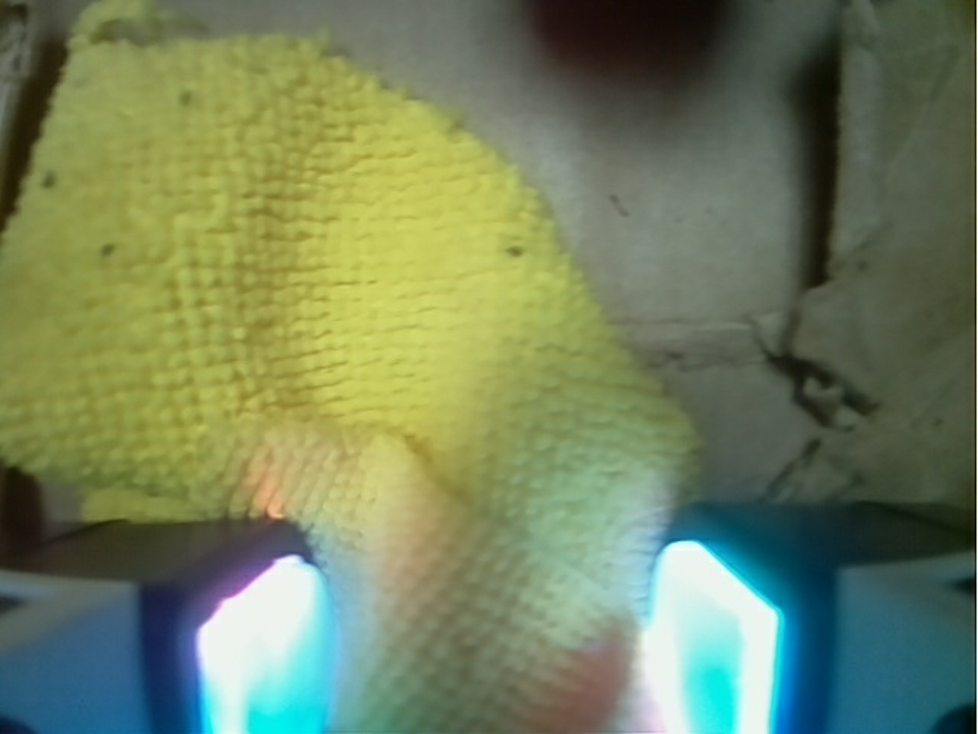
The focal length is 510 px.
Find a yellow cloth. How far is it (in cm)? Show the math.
Pixel: (291, 302)
Endpoints: (197, 517), (491, 150)
Apparent span = √((491 - 197)² + (517 - 150)²) = 470 px
Actual span ≈ 5.3 cm
Distance = focal length × actual span / apparent span = 510 × 5.3 / 470 = 5.8 cm
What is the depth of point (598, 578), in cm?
5.6
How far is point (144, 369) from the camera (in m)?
0.05
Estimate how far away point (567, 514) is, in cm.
5.5
